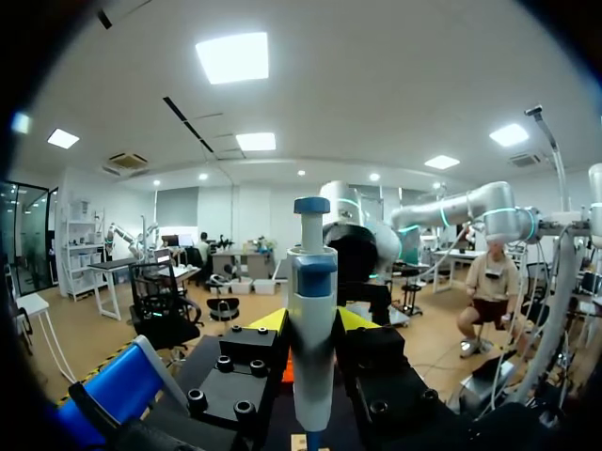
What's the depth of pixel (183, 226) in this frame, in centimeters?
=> 492.9 cm.
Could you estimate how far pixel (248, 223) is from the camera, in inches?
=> 200.1 in.
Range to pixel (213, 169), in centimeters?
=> 373.2 cm.
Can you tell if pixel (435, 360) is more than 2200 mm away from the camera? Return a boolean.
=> False
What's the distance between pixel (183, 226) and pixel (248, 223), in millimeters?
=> 2029 mm.
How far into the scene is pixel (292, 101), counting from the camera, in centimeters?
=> 191.6 cm.
